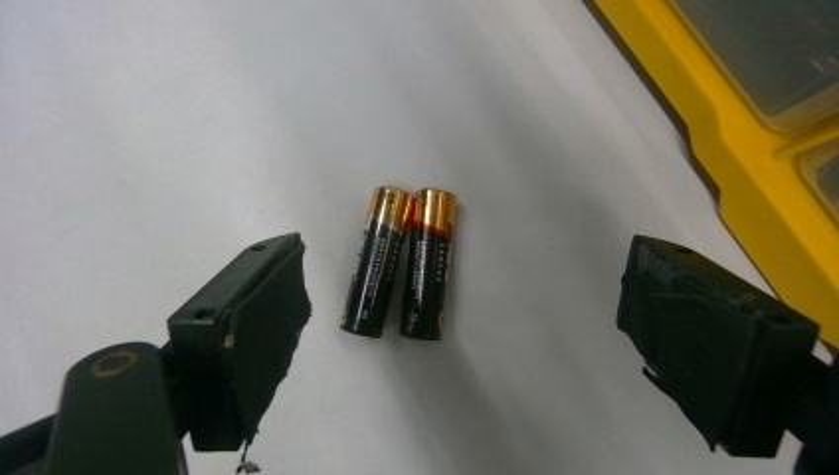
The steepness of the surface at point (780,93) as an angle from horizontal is 88°.
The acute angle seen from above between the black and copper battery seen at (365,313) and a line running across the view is 77°.
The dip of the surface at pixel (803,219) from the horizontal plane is 12°.
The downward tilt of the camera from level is 81°.
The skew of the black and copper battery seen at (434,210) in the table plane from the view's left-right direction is 83°.
